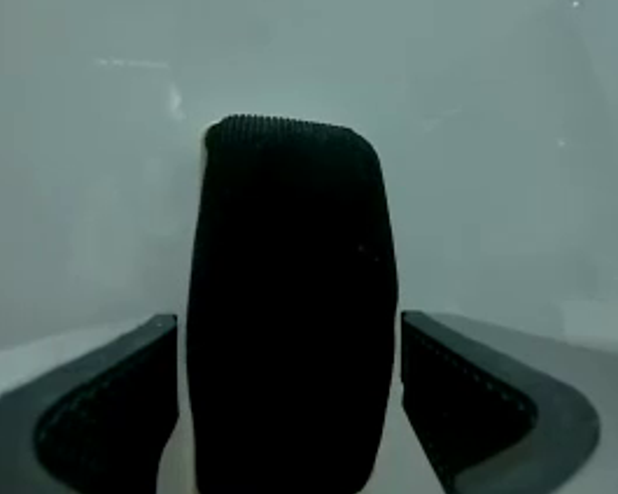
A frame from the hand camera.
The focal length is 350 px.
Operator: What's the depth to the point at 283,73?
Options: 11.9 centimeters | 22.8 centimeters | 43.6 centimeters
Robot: 11.9 centimeters
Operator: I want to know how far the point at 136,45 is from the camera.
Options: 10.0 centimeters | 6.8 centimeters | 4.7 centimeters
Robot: 10.0 centimeters
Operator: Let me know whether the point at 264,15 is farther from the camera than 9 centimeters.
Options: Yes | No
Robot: Yes
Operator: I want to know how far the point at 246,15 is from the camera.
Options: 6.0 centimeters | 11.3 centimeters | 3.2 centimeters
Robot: 11.3 centimeters
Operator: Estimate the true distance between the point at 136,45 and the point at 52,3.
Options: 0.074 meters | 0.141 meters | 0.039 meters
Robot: 0.039 meters
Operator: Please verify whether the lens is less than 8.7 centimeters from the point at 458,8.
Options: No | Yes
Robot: No
